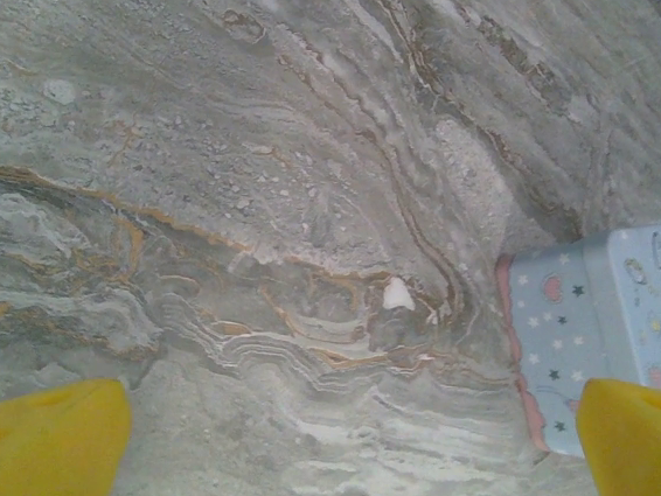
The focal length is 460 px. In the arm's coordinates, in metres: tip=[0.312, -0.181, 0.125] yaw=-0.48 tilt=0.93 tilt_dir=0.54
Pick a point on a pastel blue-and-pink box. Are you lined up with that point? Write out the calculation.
Pastel blue-and-pink box: at (611, 305)
Where the gripper would land if lowered vertically: (191, 392)
Gap right in the image: about 0.190 m
Gap up in the image: about 0.042 m
Image right, in the arm's axes = (cos(yaw), sin(yaw)) = (cos(-0.48), sin(-0.48)) = (0.887, -0.462)
Image up, in the arm's axes = (-sin(yaw), cos(yaw)) = (0.462, 0.887)
Move = gap right * image right + gap up * image up = 0.190 * (0.887, -0.462) + 0.042 * (0.462, 0.887) = (0.188, -0.051) m
Goal = tip + move = (0.312, -0.181) + (0.188, -0.051) = (0.500, -0.232) m
Distance to move = sqrt(0.188^2 + (-0.051)^2) = 0.195 m
Lined up (within 0.02 m)? 0.195 >= 0.02, so no
